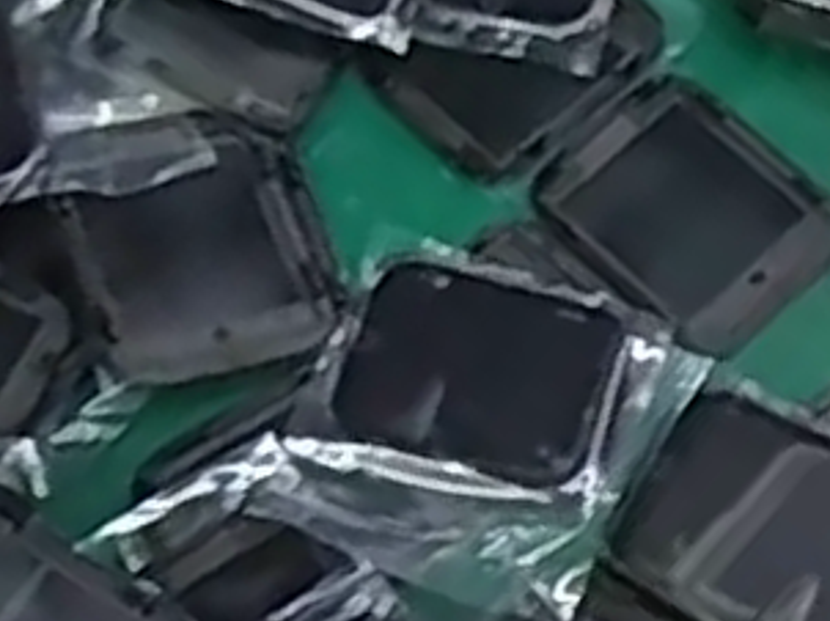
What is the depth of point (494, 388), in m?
0.244
